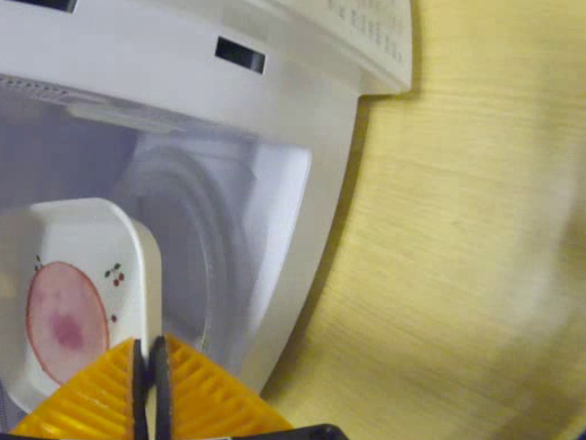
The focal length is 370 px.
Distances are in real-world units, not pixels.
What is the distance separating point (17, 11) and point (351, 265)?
194mm

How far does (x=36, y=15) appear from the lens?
76mm

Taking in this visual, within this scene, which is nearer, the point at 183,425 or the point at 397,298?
the point at 183,425

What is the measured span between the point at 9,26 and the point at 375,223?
0.184 metres

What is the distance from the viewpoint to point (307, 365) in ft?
0.649

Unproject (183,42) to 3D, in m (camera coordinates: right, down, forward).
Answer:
(-0.035, -0.074, 0.114)

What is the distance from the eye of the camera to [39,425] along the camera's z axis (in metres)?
0.064

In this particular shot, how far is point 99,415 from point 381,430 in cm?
14.3

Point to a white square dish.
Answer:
[76,256]

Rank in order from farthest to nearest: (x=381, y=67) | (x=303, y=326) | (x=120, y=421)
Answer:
(x=303, y=326), (x=381, y=67), (x=120, y=421)

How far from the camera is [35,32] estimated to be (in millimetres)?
78

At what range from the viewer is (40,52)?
0.265ft

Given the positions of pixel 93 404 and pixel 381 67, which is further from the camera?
pixel 381 67

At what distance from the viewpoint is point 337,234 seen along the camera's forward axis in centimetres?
20.2

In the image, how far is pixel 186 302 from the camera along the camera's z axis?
0.758ft

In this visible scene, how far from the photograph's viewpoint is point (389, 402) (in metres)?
0.159

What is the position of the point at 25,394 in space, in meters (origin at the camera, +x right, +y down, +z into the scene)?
(-0.162, 0.144, 0.171)

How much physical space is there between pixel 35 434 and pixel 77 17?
14.4 cm
